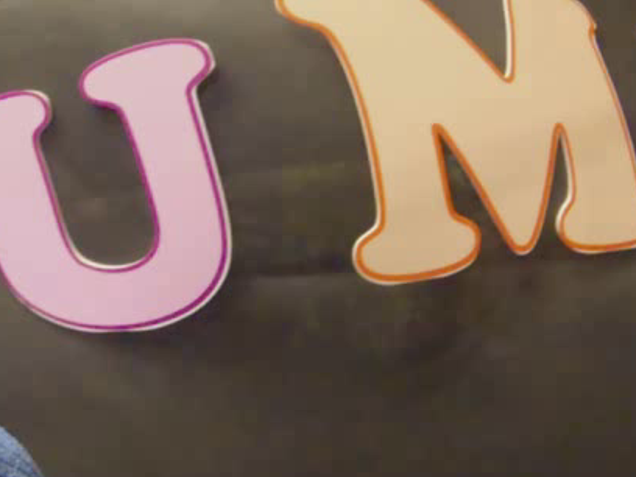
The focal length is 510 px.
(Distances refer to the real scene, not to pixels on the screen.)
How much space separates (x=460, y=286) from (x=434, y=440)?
0.165 meters

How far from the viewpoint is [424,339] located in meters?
0.449

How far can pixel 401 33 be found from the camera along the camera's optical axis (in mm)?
408

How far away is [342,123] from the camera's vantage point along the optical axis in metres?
0.429

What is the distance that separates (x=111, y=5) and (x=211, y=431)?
48.9 centimetres

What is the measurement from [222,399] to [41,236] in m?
0.261

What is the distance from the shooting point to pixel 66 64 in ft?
1.409

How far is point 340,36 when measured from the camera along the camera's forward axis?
40.6 centimetres

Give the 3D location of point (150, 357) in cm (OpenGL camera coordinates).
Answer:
(-15.8, -12.9, -44.2)

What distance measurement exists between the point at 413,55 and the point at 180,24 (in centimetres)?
21.0

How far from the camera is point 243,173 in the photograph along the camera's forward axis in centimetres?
43.5

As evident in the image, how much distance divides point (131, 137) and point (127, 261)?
13.4 cm

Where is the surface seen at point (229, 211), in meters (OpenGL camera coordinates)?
(-0.077, 0.027, -0.439)

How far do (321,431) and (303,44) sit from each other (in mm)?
394

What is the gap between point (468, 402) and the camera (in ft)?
1.489

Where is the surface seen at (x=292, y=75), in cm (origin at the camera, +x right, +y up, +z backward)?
(-0.8, 16.0, -42.8)

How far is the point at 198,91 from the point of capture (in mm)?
430

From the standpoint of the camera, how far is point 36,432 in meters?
0.433
